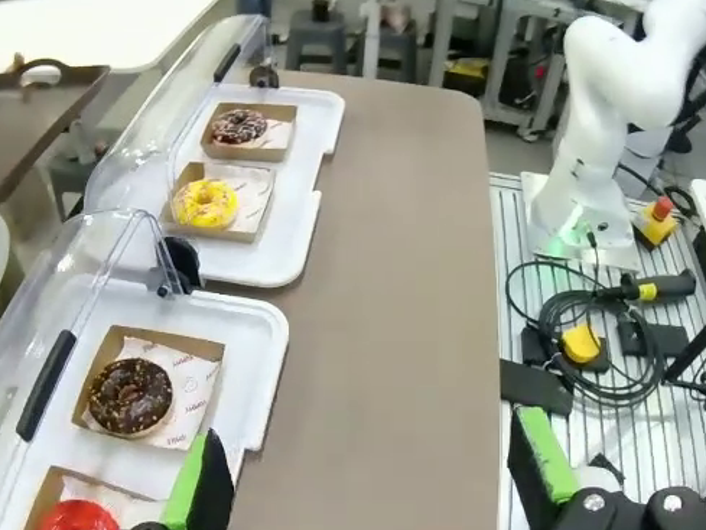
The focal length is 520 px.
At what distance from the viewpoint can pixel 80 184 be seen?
1.51 metres

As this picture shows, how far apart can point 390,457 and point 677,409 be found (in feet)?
1.79

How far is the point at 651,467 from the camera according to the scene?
663 millimetres

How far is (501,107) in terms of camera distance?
238.8 centimetres

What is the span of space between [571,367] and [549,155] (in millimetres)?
1878

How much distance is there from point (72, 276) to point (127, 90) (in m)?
2.55

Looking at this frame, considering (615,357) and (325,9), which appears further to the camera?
(325,9)

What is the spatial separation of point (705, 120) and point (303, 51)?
2.67 m

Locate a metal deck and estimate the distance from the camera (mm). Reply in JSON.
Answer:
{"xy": [627, 364], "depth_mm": 776}

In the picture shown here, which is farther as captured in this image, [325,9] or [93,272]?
[325,9]

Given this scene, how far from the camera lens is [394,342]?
0.61 metres

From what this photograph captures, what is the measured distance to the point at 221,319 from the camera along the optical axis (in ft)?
1.94

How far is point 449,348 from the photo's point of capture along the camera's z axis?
61.1 centimetres

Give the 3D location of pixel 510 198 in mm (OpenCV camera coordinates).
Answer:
(318, -134, 1021)

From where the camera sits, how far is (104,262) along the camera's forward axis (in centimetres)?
41.9

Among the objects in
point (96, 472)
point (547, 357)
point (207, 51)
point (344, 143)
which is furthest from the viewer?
point (344, 143)

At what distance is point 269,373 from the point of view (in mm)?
545

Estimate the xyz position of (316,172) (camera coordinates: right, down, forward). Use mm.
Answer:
(-53, -138, 772)
